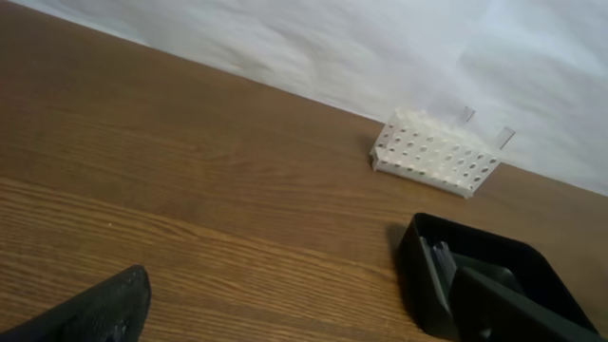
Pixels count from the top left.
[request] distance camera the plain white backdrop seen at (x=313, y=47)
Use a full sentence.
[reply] From where the picture was taken, the plain white backdrop seen at (x=313, y=47) is about 0.566 m away.
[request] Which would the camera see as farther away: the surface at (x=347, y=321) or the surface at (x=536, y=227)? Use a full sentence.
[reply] Of the two, the surface at (x=347, y=321) and the surface at (x=536, y=227), the farther is the surface at (x=536, y=227).
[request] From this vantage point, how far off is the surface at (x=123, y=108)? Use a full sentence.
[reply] In camera coordinates, the surface at (x=123, y=108) has a depth of 0.402 m.
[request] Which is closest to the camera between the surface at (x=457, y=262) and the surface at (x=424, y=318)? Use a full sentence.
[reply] From the camera's viewpoint, the closer of the surface at (x=457, y=262) and the surface at (x=424, y=318) is the surface at (x=424, y=318).
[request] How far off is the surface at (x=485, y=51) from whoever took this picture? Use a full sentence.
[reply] The distance between the lens and the surface at (x=485, y=51) is 0.555 m.
